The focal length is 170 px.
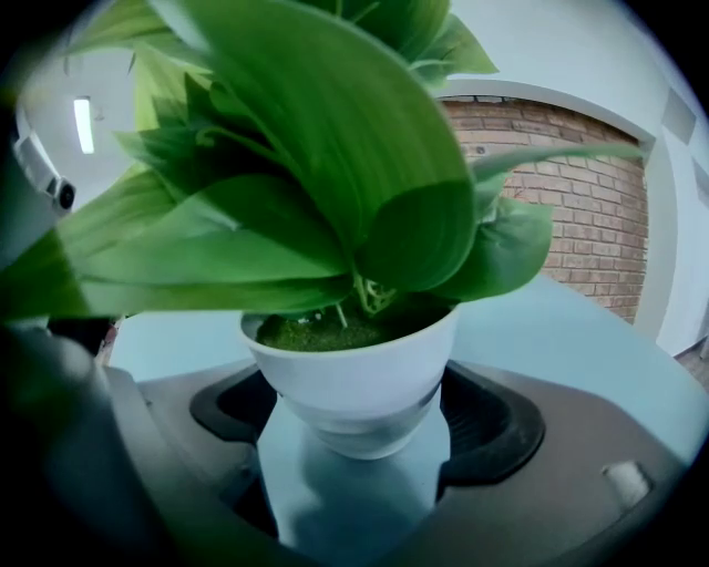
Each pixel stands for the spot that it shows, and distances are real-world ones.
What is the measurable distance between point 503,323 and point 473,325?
0.05m

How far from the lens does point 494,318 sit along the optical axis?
0.654 ft

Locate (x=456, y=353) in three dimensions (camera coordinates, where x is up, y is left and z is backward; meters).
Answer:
(-0.078, -0.104, -0.151)

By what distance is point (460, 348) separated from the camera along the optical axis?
159 mm

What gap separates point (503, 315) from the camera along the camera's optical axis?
0.20m

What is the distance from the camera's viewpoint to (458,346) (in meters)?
0.16

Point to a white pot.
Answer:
(349,382)

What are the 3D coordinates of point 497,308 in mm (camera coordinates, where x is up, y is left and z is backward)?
(-48, -231, -224)

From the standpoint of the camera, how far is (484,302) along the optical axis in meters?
0.25

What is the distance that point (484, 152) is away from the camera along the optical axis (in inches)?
16.73

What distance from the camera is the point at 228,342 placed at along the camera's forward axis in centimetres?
20.3

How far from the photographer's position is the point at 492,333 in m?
0.17
